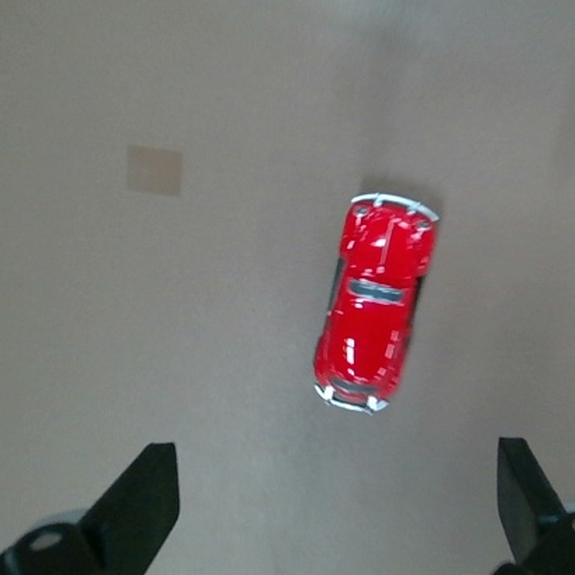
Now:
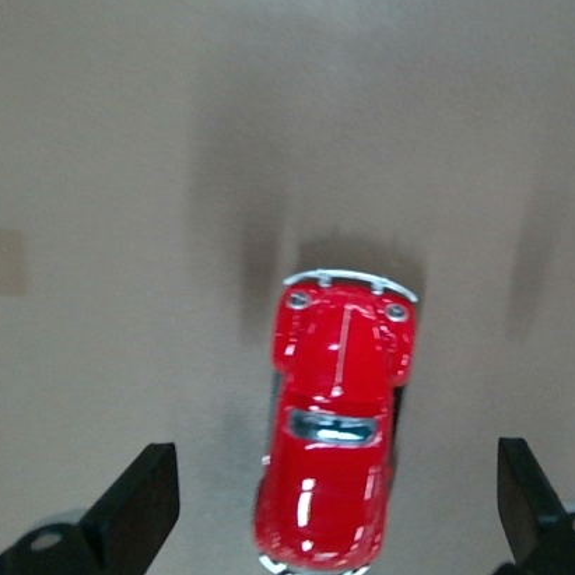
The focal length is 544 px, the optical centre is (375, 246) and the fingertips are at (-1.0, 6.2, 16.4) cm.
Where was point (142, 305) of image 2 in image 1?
[255, 210]
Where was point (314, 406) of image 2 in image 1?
[363, 278]
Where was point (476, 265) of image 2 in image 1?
[480, 201]
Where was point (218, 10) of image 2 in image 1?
[326, 19]
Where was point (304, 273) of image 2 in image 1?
[365, 195]
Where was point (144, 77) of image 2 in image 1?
[272, 58]
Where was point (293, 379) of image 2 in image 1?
[351, 262]
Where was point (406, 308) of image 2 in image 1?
[430, 224]
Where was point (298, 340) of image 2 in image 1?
[357, 239]
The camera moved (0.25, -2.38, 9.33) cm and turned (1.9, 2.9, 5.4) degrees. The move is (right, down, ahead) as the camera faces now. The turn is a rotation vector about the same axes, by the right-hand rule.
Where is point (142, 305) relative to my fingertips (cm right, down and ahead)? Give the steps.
In image 1: (255, 210)
Lens distortion: small
Without the rotation = (255, 210) rotated by (-1.9, -2.9, -5.4) degrees = (224, 241)
Shift in x = 224 - 142 = 82 px
Pixels from centre = 224 - 375 = -151 px
Depth = (focal length · move right - pixels from centre · move ahead) / shift = (544 · 0.25 - (-151) · 9.33) / 82 = (136 - (-1408.83)) / 82 = 1544.83 / 82 = 18.8 cm
Right of the camera = (x - centre x) · depth / focal length = (142 - 375) · 18.8 / 544 = -8.1 cm
Down from the camera = (y - centre y) · depth / focal length = (305 - 246) · 18.8 / 544 = 2.0 cm
From the fingertips = (right, down, depth) - fingertips = (-8.1, 2.0, 18.8) - (-1.0, 6.2, 16.4) = (-7.1, -4.2, 2.4) cm
Between the fingers? no
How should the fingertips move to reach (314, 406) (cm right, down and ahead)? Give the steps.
In image 1: (363, 278)
Lens distortion: small
Without the rotation = (363, 278) rotated by (-1.9, -2.9, -5.4) degrees = (339, 299)
Shift in y = 299 - 406 = -107 px
Pixels from centre = 299 - 246 = 53 px
Depth = (focal length · move down - pixels from centre · move ahead) / shift = (544 · (-2.38) - 53 · 9.33) / (-107) = (-1294.72 - 494.49) / (-107) = -1789.21 / (-107) = 16.7 cm
Right of the camera = (x - centre x) · depth / focal length = (314 - 375) · 16.7 / 544 = -1.9 cm
Down from the camera = (y - centre y) · depth / focal length = (406 - 246) · 16.7 / 544 = 4.9 cm
From the fingertips = (right, down, depth) - fingertips = (-1.9, 4.9, 16.7) - (-1.0, 6.2, 16.4) = (-0.9, -1.3, 0.3) cm
Between the fingers? maybe
